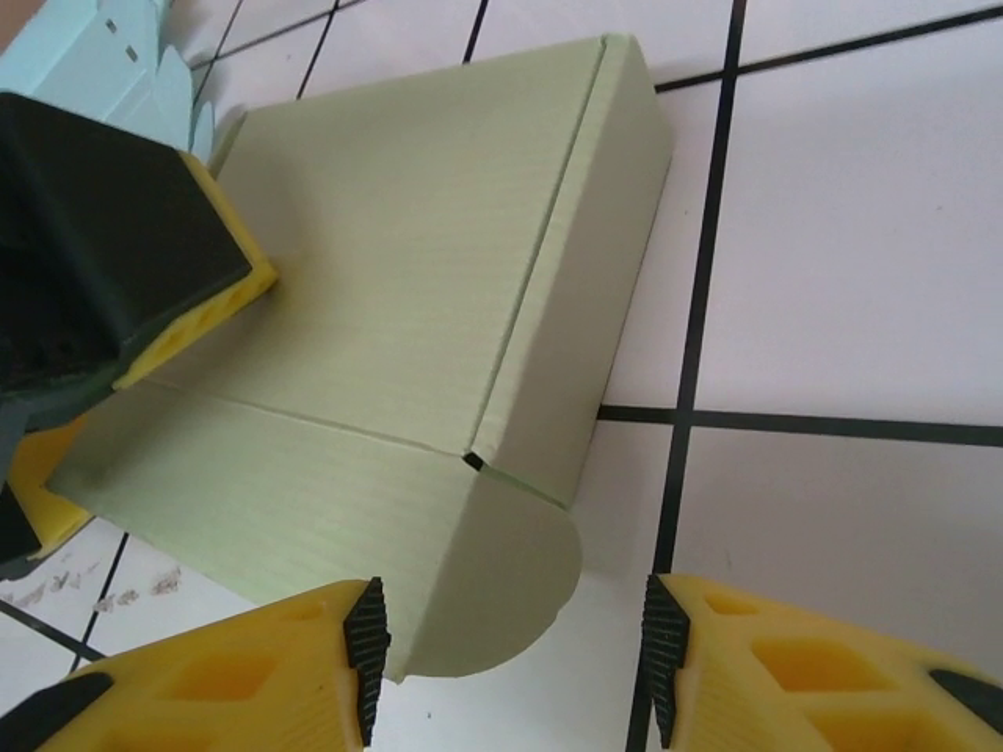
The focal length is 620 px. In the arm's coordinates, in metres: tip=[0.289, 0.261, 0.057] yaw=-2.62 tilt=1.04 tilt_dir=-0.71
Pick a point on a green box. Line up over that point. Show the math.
Green box: at (392, 281)
Spot straight below the gripper: (623, 637)
Offset right in the image ~ -0.034 m
Offset up in the image ~ 0.077 m
Image right, in the arm's axes = (cos(yaw), sin(yaw)) = (cos(-2.62), sin(-2.62)) = (-0.867, -0.498)
Image up, in the arm's axes = (-sin(yaw), cos(yaw)) = (0.498, -0.867)
Move = offset right * image right + offset up * image up = -0.034 * (-0.867, -0.498) + 0.077 * (0.498, -0.867) = (0.068, -0.050) m
Goal = tip + move = (0.289, 0.261) + (0.068, -0.050) = (0.357, 0.211) m
Length of the move = sqrt(0.068**2 + (-0.050)**2) = 0.084 m
Lined up before the move (within 0.02 m)? 0.084 >= 0.02, so no
